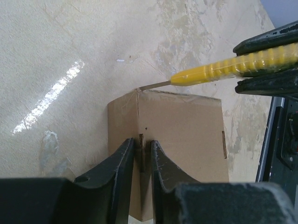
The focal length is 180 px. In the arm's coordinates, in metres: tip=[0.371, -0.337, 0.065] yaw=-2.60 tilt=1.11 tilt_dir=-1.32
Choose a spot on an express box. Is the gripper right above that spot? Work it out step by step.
Express box: pixel (181, 131)
Going straight down, the gripper lands at: (142, 143)
Offset right in the image ≈ 0.037 m
Offset up in the image ≈ 0.011 m
Image right, in the arm's axes = (cos(yaw), sin(yaw)) = (cos(-2.60), sin(-2.60)) = (-0.857, -0.516)
Image up, in the arm's axes = (-sin(yaw), cos(yaw)) = (0.516, -0.857)
Move = offset right × image right + offset up × image up = 0.037 × (-0.857, -0.516) + 0.011 × (0.516, -0.857) = (-0.026, -0.029) m
Target = tip + move = (0.371, -0.337) + (-0.026, -0.029) = (0.345, -0.366) m
Length of the move = √((-0.026)² + (-0.029)²) = 0.039 m
Lined up (within 0.02 m)? 0.039 ≥ 0.02, so no
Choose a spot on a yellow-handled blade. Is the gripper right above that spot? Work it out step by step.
Yellow-handled blade: pixel (219, 71)
Going straight down, the gripper lands at: (142, 143)
Offset right in the image ≈ 0.004 m
Offset up in the image ≈ 0.036 m
Image right, in the arm's axes = (cos(yaw), sin(yaw)) = (cos(-2.60), sin(-2.60)) = (-0.857, -0.516)
Image up, in the arm's axes = (-sin(yaw), cos(yaw)) = (0.516, -0.857)
Move = offset right × image right + offset up × image up = 0.004 × (-0.857, -0.516) + 0.036 × (0.516, -0.857) = (0.015, -0.033) m
Target = tip + move = (0.371, -0.337) + (0.015, -0.033) = (0.386, -0.370) m
Length of the move = √(0.015² + (-0.033)²) = 0.036 m
Lined up (within 0.02 m)? 0.036 ≥ 0.02, so no
